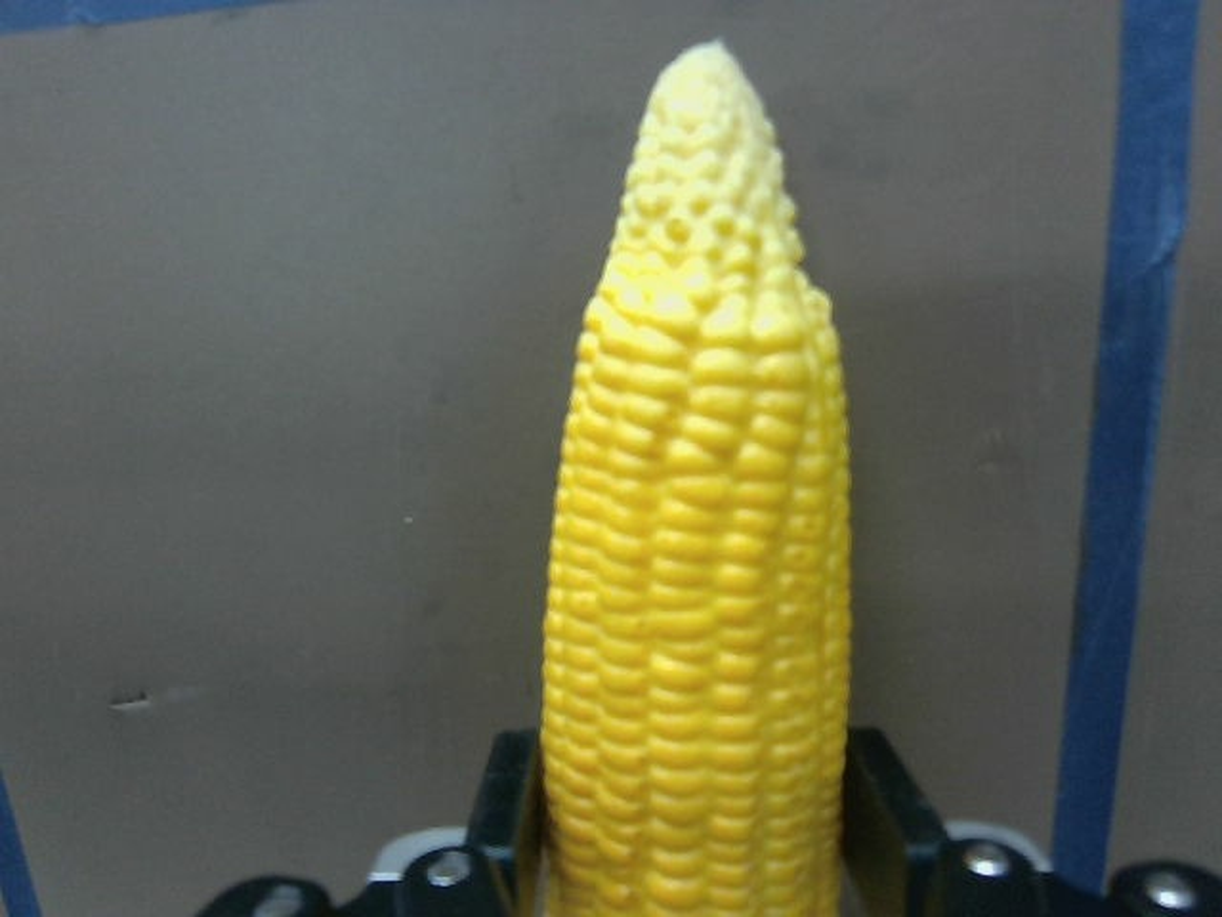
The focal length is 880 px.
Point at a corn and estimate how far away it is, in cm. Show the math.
Position in the image: (697, 625)
Edges: (559, 478), (846, 484)
Size in pixels = sqrt((846 - 559)^2 + (484 - 478)^2) = 287 px
True size ≈ 3.8 cm
Distance = focal length * true size / size in pixels = 880 * 3.8 / 287 = 11.7 cm
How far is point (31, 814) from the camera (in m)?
0.21
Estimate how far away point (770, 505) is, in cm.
11.0
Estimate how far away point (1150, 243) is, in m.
0.13
